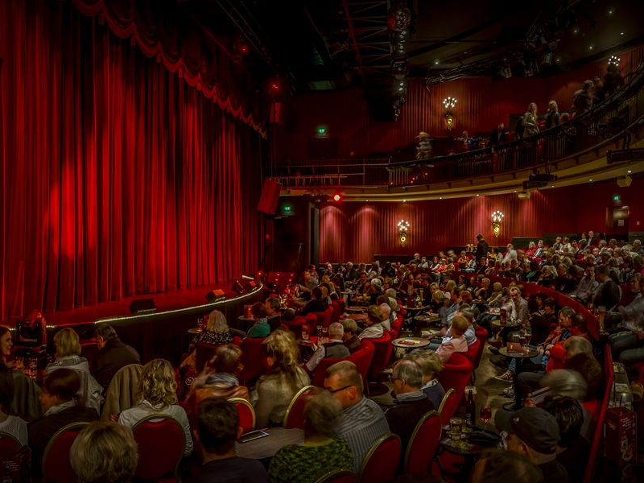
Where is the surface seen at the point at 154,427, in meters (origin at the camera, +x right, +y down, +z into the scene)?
(-0.92, 1.02, 2.91)

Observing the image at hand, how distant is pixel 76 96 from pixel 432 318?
23.6 ft

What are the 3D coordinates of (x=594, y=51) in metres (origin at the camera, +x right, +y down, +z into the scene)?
(9.25, -6.49, 19.09)

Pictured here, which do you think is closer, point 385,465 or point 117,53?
point 385,465

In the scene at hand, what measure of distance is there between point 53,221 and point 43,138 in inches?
50.4

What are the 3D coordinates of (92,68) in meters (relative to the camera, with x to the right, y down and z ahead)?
(-3.95, -2.98, 9.01)

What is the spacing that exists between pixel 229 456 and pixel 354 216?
21342 millimetres

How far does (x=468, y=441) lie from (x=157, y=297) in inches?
309

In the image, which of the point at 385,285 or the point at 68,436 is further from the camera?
the point at 385,285

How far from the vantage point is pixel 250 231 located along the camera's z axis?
17.7m

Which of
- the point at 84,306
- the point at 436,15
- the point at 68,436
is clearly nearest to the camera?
the point at 68,436

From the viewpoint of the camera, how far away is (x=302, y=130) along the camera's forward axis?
23576mm

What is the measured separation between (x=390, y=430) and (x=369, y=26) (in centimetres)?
1103

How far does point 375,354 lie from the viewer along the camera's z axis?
6.72 metres

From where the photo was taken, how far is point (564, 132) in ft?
46.0

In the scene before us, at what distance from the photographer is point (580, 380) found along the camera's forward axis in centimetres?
395

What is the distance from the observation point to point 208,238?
45.0 ft

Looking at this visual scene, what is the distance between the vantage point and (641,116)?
31.1 feet

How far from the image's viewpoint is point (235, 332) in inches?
312

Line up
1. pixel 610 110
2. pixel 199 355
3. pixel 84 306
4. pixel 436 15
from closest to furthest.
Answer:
pixel 199 355 < pixel 84 306 < pixel 610 110 < pixel 436 15

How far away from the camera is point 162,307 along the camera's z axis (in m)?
8.26

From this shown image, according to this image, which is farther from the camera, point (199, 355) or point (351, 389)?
point (199, 355)

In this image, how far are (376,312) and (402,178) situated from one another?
14020mm
